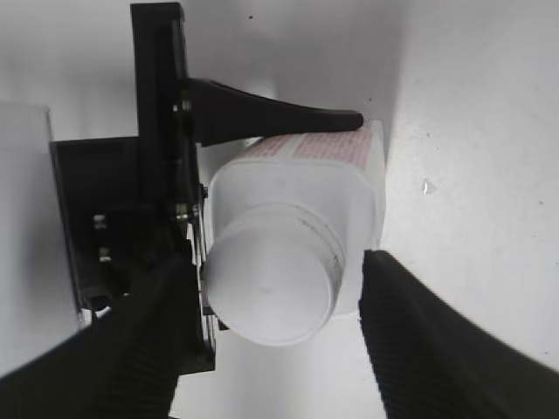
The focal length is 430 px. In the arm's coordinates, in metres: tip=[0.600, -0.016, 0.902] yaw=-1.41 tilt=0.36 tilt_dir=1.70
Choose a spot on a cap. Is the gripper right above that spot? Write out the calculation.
Cap: pixel (272, 288)
Going straight down, the gripper lands at: (277, 283)
Gap right in the picture ≈ 0.002 m
Gap up in the picture ≈ 0.006 m
Picture right, in the arm's axes = (cos(yaw), sin(yaw)) = (cos(-1.41), sin(-1.41)) = (0.160, -0.987)
Picture up, in the arm's axes = (-sin(yaw), cos(yaw)) = (0.987, 0.160)
Move = gap right · picture right + gap up · picture up = 0.002 · (0.160, -0.987) + 0.006 · (0.987, 0.160) = (0.006, -0.001) m
Target = tip + move = (0.600, -0.016) + (0.006, -0.001) = (0.606, -0.017) m
Length of the move = √(0.006² + (-0.001)²) = 0.006 m
Lined up (within 0.02 m)? 0.006 < 0.02, so yes
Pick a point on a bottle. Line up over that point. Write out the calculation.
Bottle: pixel (297, 202)
Going straight down, the gripper lands at: (277, 283)
Gap right in the picture ≈ 0.004 m
Gap up in the picture ≈ 0.023 m
Picture right, in the arm's axes = (cos(yaw), sin(yaw)) = (cos(-1.41), sin(-1.41)) = (0.160, -0.987)
Picture up, in the arm's axes = (-sin(yaw), cos(yaw)) = (0.987, 0.160)
Move = gap right · picture right + gap up · picture up = 0.004 · (0.160, -0.987) + 0.023 · (0.987, 0.160) = (0.023, 0.000) m
Target = tip + move = (0.600, -0.016) + (0.023, 0.000) = (0.623, -0.016) m
Length of the move = √(0.023² + 0.000²) = 0.023 m
Lined up before moving (within 0.02 m)? 0.023 ≥ 0.02, so no
